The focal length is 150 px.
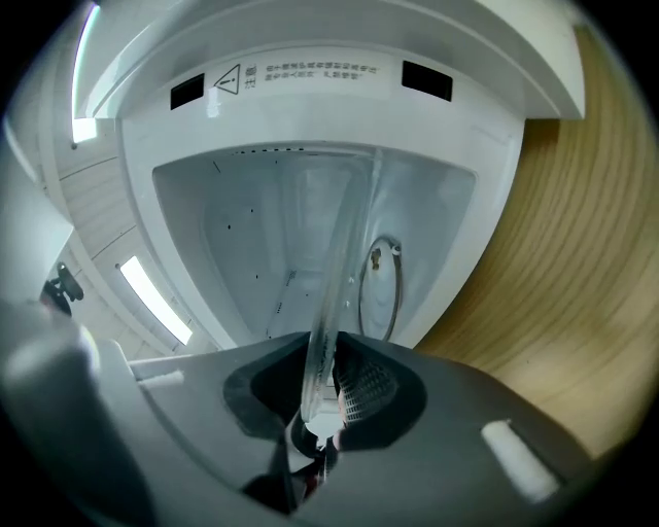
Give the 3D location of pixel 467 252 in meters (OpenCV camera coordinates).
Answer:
(0.081, -0.004, 0.073)

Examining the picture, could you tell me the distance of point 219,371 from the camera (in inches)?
1.94

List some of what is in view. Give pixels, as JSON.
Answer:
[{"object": "roller ring", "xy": [383, 288]}]

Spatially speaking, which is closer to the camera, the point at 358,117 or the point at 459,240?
the point at 358,117

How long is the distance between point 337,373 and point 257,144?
5.82 inches

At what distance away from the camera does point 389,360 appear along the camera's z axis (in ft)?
0.215

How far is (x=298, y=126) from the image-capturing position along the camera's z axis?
45mm

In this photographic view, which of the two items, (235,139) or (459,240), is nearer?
(235,139)

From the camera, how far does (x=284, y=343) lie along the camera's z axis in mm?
82

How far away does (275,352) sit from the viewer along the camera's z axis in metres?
0.071

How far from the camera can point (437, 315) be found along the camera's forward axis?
108mm

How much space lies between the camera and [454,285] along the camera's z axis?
0.088 m

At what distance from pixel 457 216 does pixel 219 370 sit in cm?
13.9

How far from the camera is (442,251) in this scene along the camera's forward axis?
100 mm

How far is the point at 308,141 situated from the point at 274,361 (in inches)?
4.09

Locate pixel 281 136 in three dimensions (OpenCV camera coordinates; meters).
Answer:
(-0.018, -0.046, 0.047)

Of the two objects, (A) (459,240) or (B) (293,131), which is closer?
(B) (293,131)
